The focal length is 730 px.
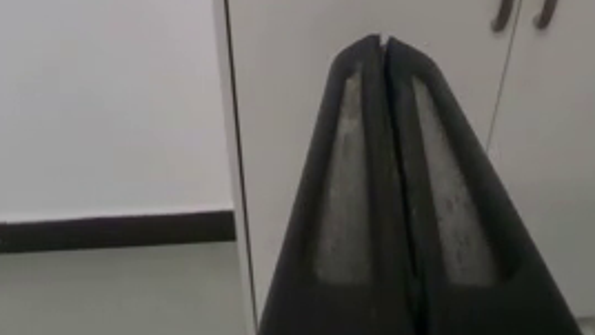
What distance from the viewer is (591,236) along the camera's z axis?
0.76m

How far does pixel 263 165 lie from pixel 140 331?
0.48 meters

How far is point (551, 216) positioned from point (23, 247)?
29.18 inches

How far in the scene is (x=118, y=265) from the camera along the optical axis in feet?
3.54

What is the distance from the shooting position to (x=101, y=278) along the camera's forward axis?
1067 mm

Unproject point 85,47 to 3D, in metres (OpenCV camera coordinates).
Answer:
(-0.244, -0.140, 0.842)

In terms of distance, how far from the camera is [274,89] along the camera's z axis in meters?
0.57

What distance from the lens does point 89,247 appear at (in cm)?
109.3

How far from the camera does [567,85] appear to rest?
1.961ft

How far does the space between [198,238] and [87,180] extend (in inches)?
7.32

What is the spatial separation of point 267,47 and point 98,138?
480 millimetres

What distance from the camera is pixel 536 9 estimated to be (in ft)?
1.77

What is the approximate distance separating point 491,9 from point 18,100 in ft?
1.98

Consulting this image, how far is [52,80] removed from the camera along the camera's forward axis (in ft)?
2.87

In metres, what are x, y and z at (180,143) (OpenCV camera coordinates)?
(-0.151, -0.034, 0.967)

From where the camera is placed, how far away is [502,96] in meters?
0.60

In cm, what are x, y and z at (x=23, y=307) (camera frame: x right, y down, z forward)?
(-37.7, 19.0, 104.5)
